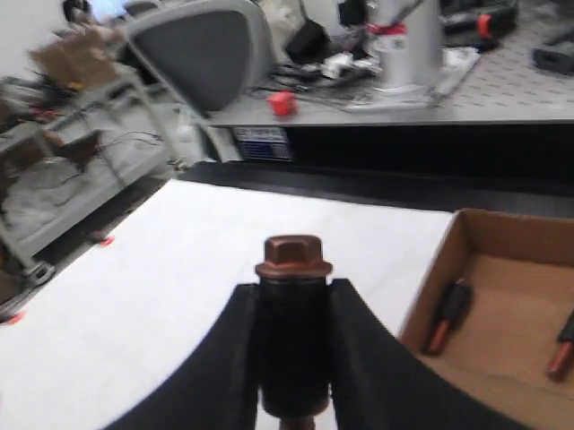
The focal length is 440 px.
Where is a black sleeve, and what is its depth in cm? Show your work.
Location: (291, 344)
Edge pixels: (259, 332), (328, 332)
Apparent size = 328 − 259 = 69 px
Real size ≈ 1.7 cm
Depth = focal length × real size ÷ apparent size = 440 × 1.7 ÷ 69 = 10.8 cm
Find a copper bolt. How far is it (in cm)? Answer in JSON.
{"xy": [293, 253], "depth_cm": 10.7}
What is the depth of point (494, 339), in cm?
34.3
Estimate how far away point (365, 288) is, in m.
0.41
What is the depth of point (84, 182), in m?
2.36
